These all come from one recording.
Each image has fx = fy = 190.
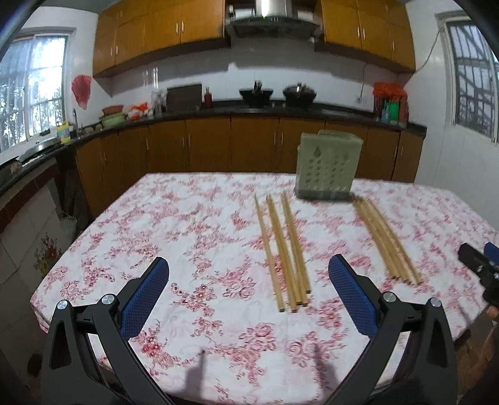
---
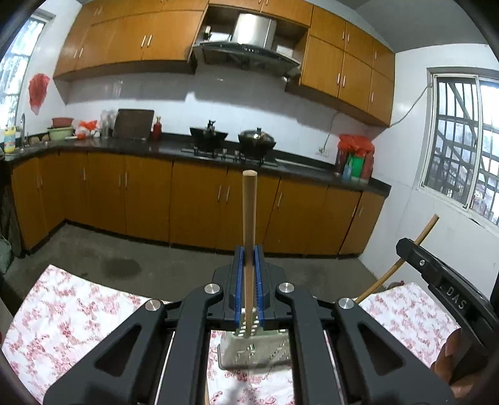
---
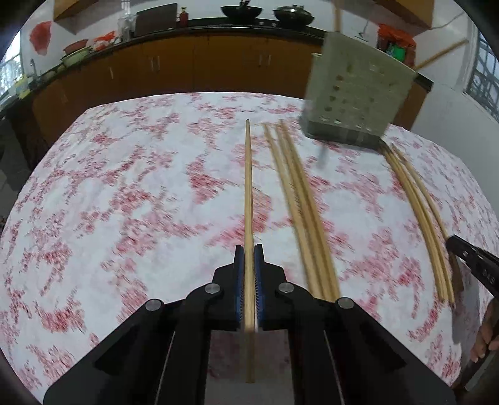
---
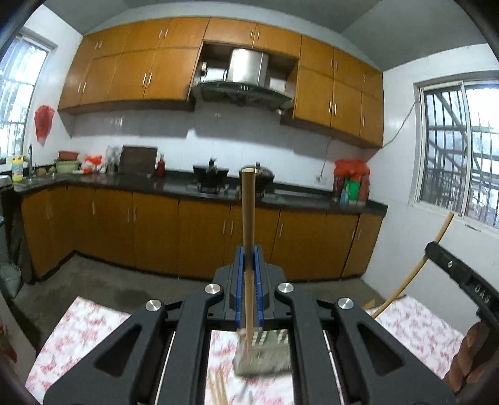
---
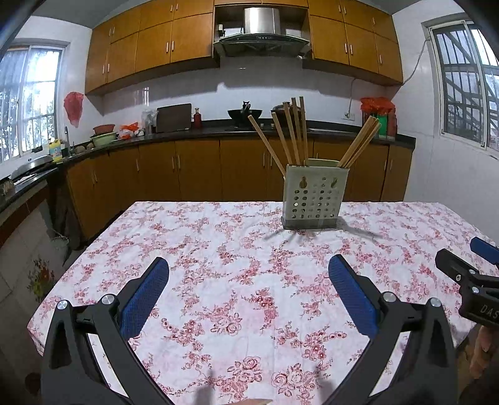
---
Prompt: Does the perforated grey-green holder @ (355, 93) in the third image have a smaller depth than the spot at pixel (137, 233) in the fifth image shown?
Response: yes

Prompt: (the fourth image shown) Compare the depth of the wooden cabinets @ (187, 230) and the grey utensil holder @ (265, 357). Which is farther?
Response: wooden cabinets

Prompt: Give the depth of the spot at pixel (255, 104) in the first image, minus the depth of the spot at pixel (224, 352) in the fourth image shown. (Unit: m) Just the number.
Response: 1.22

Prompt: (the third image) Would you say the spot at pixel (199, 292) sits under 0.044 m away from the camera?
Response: no

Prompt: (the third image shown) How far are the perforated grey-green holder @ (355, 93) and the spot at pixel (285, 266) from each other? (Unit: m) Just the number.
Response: 0.21

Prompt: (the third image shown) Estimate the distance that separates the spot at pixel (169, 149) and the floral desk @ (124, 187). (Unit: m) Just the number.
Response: 0.07

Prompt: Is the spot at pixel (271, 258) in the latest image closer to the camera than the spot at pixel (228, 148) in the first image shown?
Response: yes

